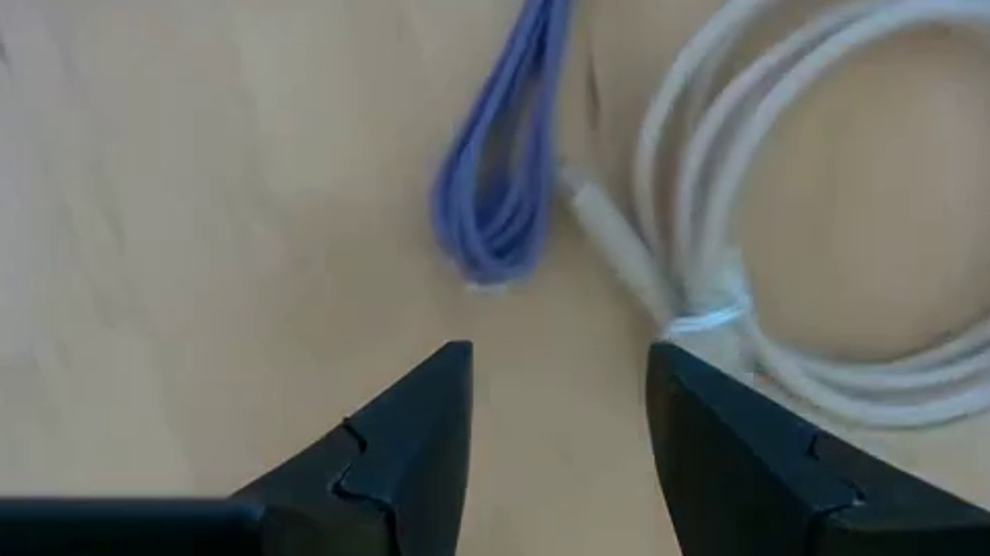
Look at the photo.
What left/right and up/down correction puts the white coil at x=861, y=188 dead ahead of the jaws?
1: left by 4.0 in, up by 0.2 in
2: right by 4.0 in, up by 0.2 in
=> 2
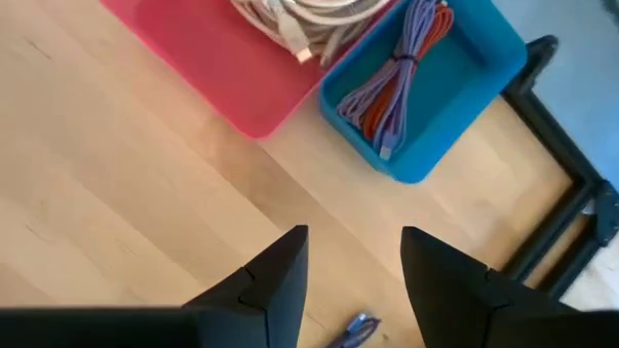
What left/right and up/down correction puts the red bin at x=221, y=55 dead ahead of the jaws?
1: left by 4.5 in, up by 2.3 in
2: right by 4.5 in, up by 2.3 in
3: right by 4.5 in, down by 2.3 in
4: left by 4.5 in, down by 2.3 in
=> 1
